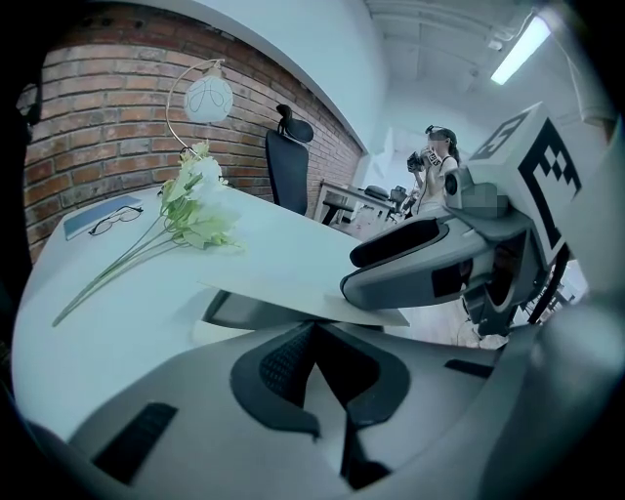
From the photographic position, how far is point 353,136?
1555mm

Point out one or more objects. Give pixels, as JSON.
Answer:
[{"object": "lid", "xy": [292, 301]}]

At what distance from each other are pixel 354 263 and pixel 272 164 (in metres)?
0.642

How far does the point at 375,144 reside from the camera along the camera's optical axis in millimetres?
2175

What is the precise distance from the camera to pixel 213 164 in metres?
0.185

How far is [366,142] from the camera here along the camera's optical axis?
6.175 feet

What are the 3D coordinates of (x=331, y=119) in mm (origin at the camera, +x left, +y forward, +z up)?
(-169, 1135, 1255)

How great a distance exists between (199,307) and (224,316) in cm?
3.3

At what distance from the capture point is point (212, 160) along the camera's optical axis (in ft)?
0.601

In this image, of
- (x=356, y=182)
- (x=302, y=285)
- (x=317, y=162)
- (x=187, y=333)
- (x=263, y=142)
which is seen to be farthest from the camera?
(x=356, y=182)

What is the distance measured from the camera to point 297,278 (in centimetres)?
19.1

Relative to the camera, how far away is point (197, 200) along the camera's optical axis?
0.491 ft

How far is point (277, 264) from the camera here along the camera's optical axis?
0.207m

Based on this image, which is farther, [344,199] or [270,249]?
[344,199]

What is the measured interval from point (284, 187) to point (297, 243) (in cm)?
56.9

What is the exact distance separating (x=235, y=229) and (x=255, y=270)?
124mm

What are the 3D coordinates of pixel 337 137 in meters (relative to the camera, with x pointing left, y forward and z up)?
(-0.260, 1.386, 1.254)

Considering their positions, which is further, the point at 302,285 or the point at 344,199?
the point at 344,199
